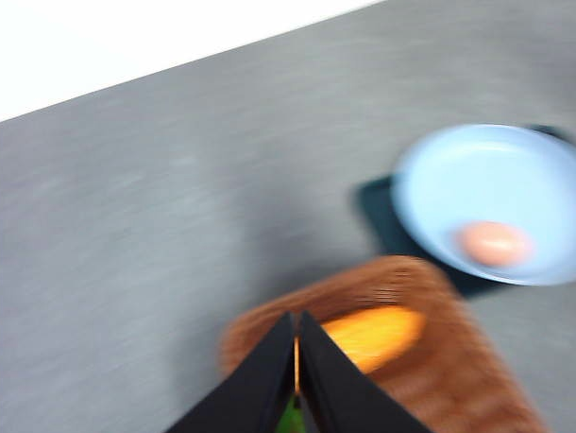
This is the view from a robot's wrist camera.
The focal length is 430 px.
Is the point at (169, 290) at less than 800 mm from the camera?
Yes.
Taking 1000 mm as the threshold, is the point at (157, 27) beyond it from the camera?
No.
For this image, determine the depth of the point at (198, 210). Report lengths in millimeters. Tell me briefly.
Maybe 523 mm.
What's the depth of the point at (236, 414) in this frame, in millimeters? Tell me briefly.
Maybe 75 mm.
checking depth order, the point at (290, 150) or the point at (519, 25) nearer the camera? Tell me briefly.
Going with the point at (290, 150).
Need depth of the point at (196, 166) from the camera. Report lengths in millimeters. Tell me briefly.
Approximately 566 mm.
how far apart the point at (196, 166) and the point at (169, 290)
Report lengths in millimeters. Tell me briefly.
Roughly 176 mm.
